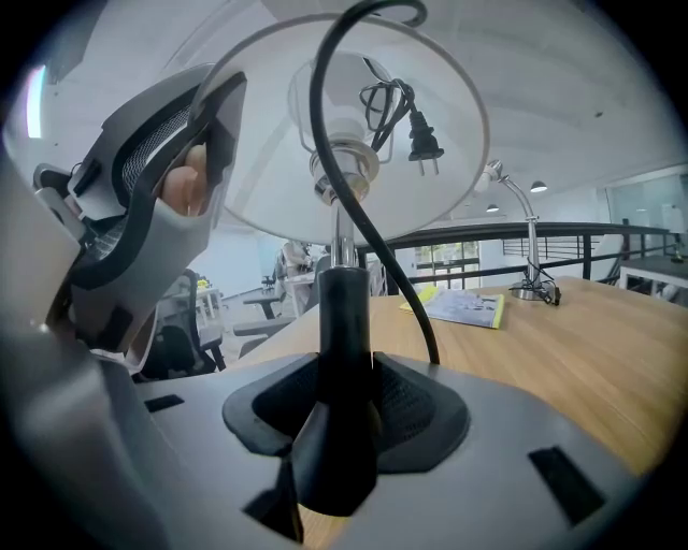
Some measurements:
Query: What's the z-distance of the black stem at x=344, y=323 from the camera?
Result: 9.3cm
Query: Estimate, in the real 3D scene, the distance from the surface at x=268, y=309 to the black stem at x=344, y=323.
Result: 111.5cm
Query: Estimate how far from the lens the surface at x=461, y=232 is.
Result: 68.0cm
